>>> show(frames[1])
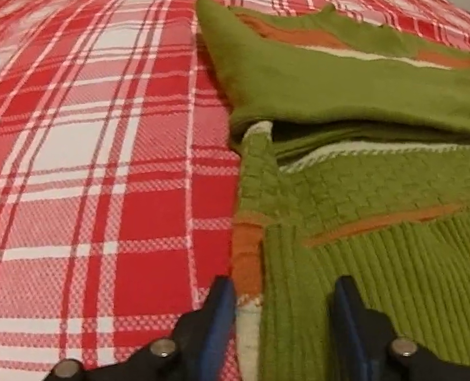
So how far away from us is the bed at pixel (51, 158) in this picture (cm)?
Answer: 17.0
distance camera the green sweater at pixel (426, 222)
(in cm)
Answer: 13.6
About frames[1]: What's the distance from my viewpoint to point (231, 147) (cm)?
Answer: 18.0
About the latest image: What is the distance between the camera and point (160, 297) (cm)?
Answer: 12.0
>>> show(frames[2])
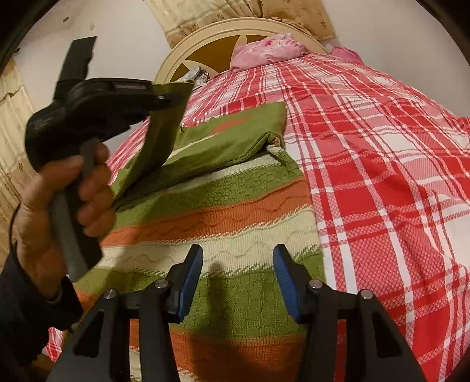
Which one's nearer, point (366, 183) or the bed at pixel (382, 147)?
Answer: point (366, 183)
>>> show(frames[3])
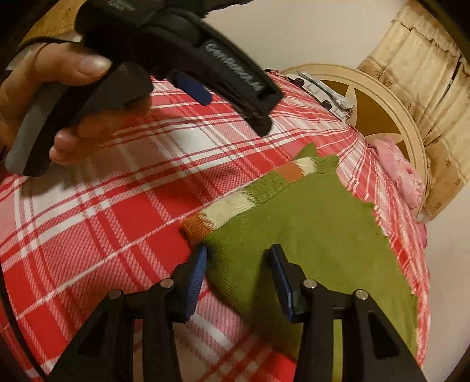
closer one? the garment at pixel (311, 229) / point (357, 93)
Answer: garment at pixel (311, 229)
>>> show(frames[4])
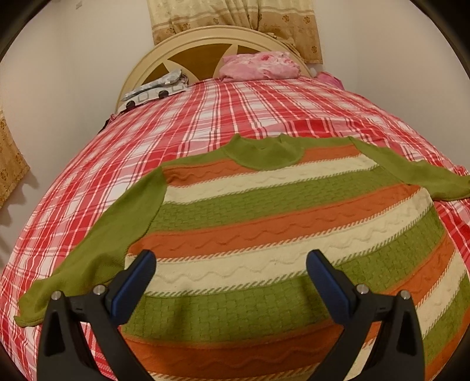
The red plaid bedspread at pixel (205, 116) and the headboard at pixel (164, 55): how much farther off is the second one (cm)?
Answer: 54.7
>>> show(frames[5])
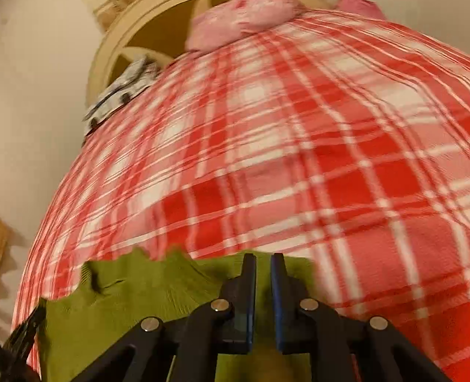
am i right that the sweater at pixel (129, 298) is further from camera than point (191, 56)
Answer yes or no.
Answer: No.
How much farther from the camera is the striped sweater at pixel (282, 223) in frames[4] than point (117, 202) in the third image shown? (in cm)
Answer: 6.3
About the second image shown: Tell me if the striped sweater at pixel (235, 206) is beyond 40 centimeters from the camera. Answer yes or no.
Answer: No.
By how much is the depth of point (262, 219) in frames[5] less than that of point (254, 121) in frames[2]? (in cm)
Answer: 10.9
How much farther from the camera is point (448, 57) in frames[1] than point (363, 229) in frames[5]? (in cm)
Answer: 17.7
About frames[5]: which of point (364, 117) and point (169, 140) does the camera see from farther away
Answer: point (169, 140)
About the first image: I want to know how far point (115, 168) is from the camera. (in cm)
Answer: 16.7
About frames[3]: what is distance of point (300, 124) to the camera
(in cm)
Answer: 42.4
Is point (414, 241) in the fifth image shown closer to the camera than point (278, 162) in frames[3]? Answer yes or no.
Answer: Yes.
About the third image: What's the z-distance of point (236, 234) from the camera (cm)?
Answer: 12.4
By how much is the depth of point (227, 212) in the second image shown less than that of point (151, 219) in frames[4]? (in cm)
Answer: 3.2
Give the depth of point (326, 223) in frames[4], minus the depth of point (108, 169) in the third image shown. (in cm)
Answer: 3.9
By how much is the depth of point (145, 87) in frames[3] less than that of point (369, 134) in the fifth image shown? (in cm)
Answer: 9.1
